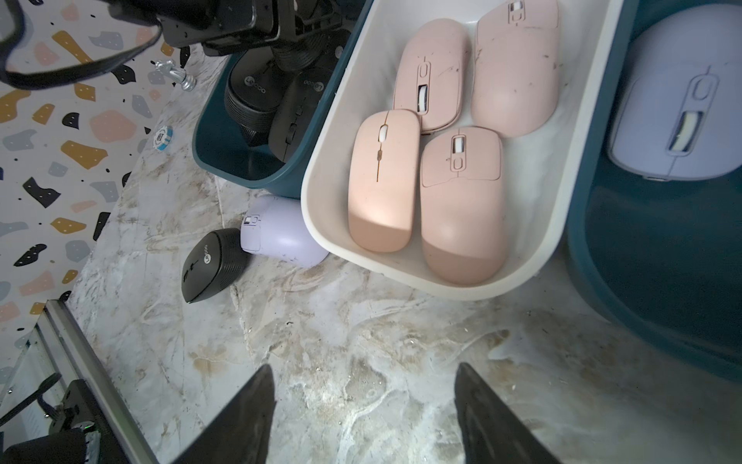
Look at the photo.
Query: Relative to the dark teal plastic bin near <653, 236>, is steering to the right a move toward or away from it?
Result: Toward
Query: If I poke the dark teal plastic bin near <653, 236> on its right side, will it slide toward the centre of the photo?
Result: Yes
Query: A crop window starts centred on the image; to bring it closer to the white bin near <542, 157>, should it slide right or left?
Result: Right
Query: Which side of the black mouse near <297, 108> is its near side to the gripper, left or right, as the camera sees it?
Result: Right
